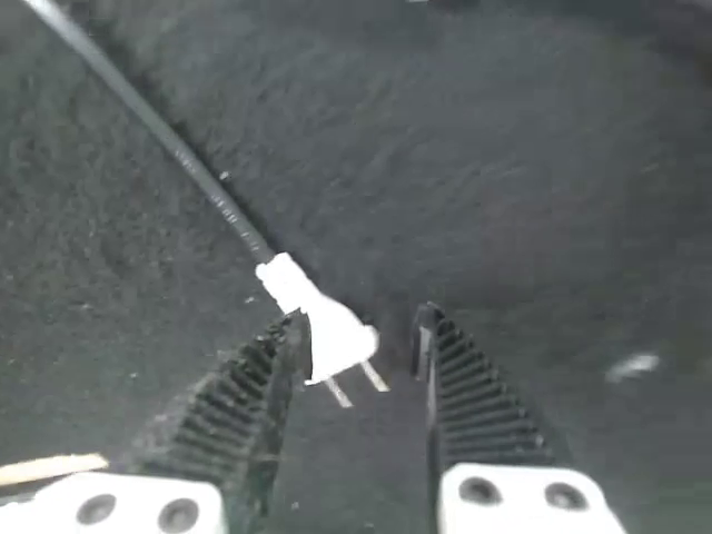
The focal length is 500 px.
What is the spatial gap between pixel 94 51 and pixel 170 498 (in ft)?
0.35

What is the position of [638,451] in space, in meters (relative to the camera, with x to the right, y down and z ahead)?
(0.103, 0.068, 0.180)

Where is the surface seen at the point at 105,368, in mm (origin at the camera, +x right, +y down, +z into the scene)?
(-78, 35, 163)

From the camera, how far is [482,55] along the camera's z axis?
0.13m

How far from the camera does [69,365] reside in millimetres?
162

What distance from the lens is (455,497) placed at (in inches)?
2.87

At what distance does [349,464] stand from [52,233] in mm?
121

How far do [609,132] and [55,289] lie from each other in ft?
0.54

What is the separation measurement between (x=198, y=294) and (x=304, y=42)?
0.255 feet

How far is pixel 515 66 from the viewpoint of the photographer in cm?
12.8

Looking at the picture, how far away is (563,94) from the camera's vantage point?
0.431ft

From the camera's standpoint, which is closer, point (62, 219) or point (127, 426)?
point (62, 219)

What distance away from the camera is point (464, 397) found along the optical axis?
0.318ft

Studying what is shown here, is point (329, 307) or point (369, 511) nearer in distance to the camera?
point (329, 307)

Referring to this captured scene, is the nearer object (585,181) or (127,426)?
(585,181)

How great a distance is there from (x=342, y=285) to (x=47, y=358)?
0.10 meters

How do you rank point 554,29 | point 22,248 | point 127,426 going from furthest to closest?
point 127,426, point 22,248, point 554,29

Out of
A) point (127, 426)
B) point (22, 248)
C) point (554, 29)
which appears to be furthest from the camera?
point (127, 426)

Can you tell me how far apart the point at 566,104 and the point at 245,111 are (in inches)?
3.31

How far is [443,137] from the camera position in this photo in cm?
13.5

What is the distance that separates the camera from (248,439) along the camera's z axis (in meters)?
0.09

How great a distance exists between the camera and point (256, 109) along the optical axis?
0.433 feet

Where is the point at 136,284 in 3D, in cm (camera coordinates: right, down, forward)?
(-6.4, 0.7, 15.1)
